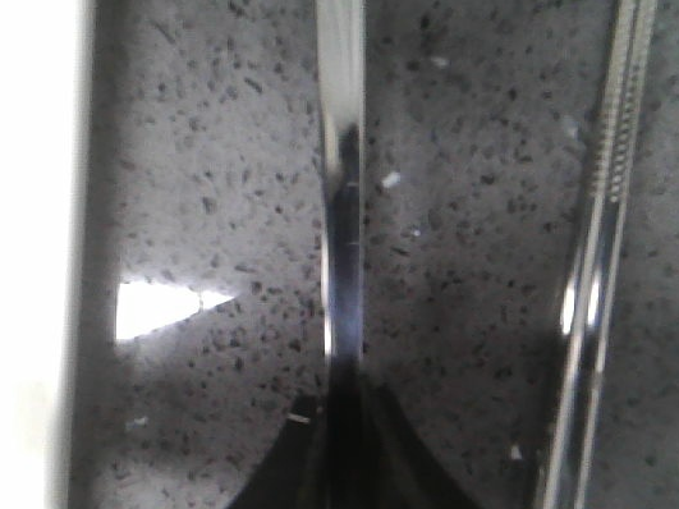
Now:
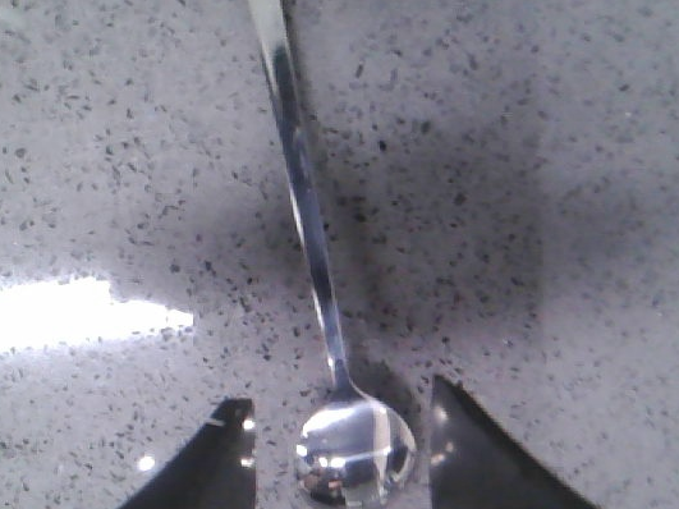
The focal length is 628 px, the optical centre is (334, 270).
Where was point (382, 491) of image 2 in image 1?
out of view
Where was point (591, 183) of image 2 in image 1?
out of view
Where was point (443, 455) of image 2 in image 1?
on the gripper
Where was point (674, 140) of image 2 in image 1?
out of view
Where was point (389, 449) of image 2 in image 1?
out of view
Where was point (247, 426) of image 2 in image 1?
on the gripper
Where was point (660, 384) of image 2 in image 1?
out of view
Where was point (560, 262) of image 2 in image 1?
out of view
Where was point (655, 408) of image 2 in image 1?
out of view
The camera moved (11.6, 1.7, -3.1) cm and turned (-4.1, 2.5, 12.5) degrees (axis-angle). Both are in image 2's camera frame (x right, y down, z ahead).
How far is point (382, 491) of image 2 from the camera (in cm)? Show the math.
Match in image 1: out of view, so can't triangulate
Estimated depth ≈ 19.2 cm
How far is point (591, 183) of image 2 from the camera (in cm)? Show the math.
Match in image 1: out of view, so can't triangulate
Estimated depth ≈ 18.6 cm
